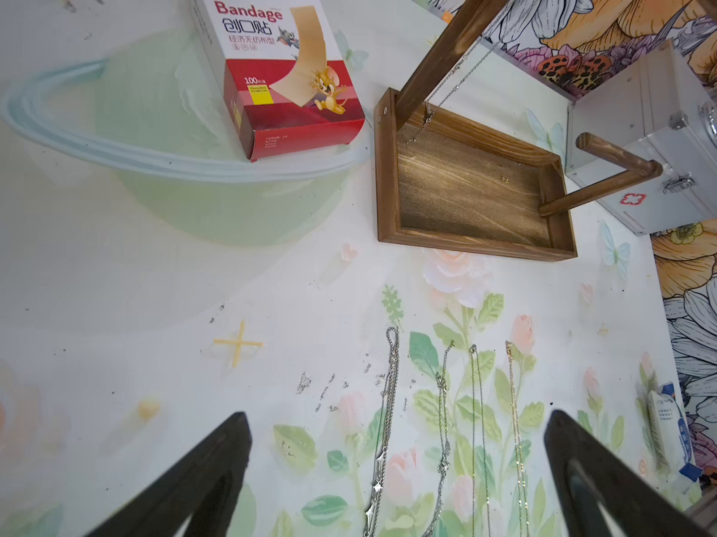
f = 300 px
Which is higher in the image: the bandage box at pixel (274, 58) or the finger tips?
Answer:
The bandage box at pixel (274, 58).
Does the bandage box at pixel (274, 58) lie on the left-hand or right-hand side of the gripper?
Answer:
Left.
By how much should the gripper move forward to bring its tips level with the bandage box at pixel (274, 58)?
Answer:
23.2 cm.
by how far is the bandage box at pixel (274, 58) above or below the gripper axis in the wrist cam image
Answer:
11.5 cm up.
